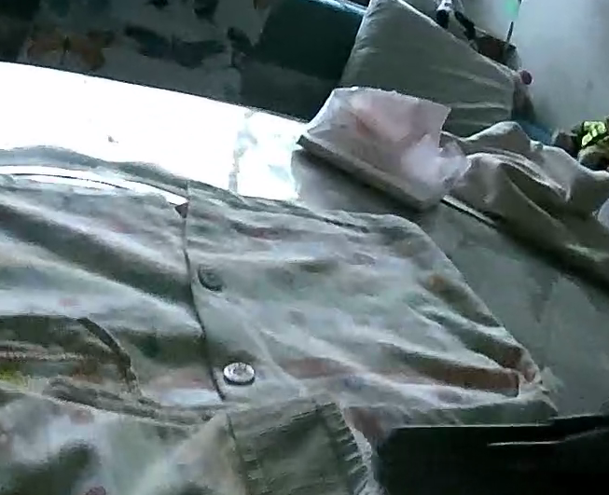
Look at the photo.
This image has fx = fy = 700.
1. Tell me if pixel (467, 302) is beyond 70 cm from the camera. True or false?
False
2. Straight-line distance, pixel (32, 377) to pixel (303, 70)?
~191 cm
3. Q: distance between pixel (20, 265) and pixel (140, 387)?
~9 cm
4. Would you say pixel (303, 70) lies more than 100 cm from where the camera is? True or false?
True
5. Farther one, pixel (449, 331) or pixel (32, 377)?
Pixel (449, 331)
6. How far away from the viewer does pixel (509, 456) sit?
~14 cm
7. Next: pixel (20, 265) or pixel (140, 387), which is closer to the camera?
Pixel (140, 387)
8. Calculate the distance from pixel (467, 302) to pixel (449, 331).
~3 cm
